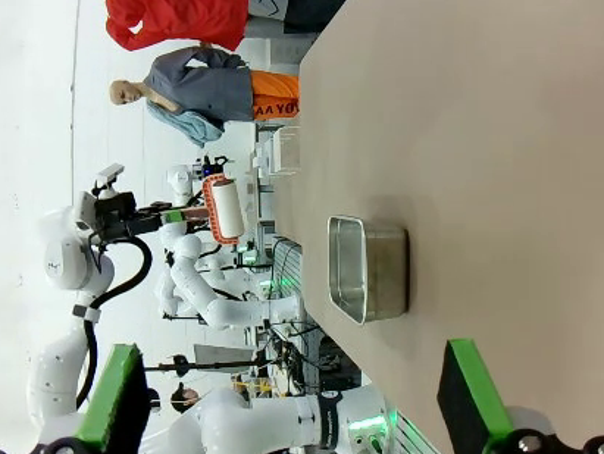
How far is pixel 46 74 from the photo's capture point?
4.019 meters

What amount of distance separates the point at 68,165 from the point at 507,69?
429.0 centimetres

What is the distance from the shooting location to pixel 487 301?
434 millimetres

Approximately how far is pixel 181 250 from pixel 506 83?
2051 mm

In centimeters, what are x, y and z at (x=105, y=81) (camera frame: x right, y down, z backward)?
(-165.3, -121.4, -414.3)

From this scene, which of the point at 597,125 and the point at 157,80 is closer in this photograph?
the point at 597,125

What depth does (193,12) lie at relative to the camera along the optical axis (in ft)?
10.210

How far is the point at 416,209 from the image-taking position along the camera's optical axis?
586mm

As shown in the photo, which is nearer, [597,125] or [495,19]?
[597,125]

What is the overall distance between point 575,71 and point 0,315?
4.669 m

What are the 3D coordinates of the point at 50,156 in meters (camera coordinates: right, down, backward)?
(-2.091, -0.579, -4.068)

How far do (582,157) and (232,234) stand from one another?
29.23 inches

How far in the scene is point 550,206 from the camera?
34.5 centimetres

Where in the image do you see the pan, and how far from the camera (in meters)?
(368,269), 0.585 meters

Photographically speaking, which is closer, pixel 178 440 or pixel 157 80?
pixel 178 440

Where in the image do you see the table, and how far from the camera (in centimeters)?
(566, 74), 31.7 centimeters

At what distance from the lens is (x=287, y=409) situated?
3.494ft

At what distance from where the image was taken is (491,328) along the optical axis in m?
0.429

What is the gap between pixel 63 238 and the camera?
966 millimetres
